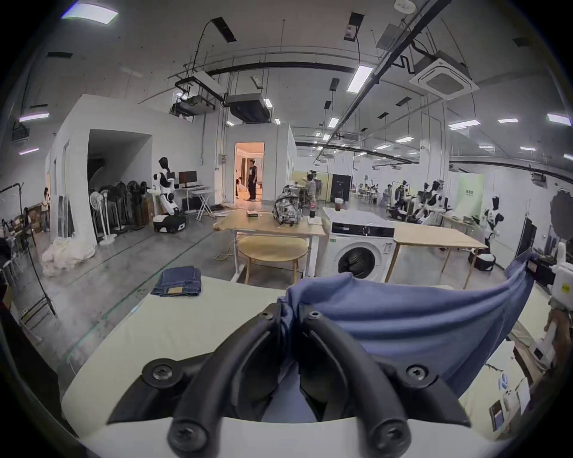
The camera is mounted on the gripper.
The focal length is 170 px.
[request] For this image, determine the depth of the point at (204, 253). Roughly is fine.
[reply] 239 cm
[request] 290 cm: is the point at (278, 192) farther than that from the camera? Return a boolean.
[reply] true
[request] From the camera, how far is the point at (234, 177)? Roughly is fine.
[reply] 608 cm
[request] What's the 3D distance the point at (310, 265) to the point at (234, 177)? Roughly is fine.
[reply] 537 cm
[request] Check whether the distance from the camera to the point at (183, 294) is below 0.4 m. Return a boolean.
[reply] false
